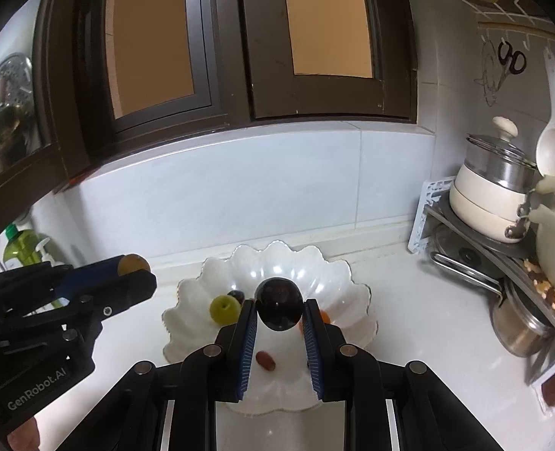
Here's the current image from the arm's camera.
The z-distance from the camera to the point at (336, 229) is 17.9 in.
The z-distance from the camera to the point at (84, 199) is 12.7 in.
The z-distance from the camera to the point at (306, 163) is 14.8 in.
The z-distance from the camera to the point at (258, 57) is 12.8 in.
The z-distance from the camera to the point at (176, 212) is 14.9 in.
